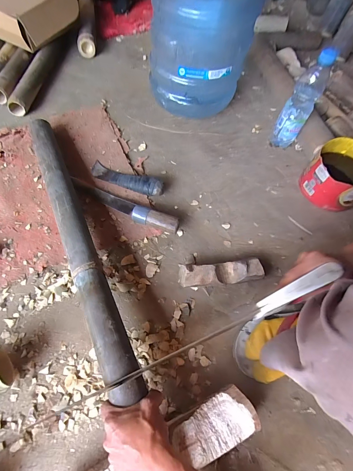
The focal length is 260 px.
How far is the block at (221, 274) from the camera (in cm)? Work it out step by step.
Opposite edges: (178, 276), (264, 269)
Real size across the line of sight ≈ 18.0 cm
Apparent size = √((264 − 178)² + (276 − 269)²) = 86 px
Distance from the camera = focal length × real size ÷ apparent size = 260 × 18.0 ÷ 86 = 54.4 cm
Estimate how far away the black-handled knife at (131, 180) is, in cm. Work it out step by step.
Opposite edges: (91, 169), (163, 190)
Real size across the line of sight ≈ 18.9 cm
Apparent size = √((163 − 91)² + (190 − 169)²) = 75 px
Distance from the camera = focal length × real size ÷ apparent size = 260 × 18.9 ÷ 75 = 65.5 cm
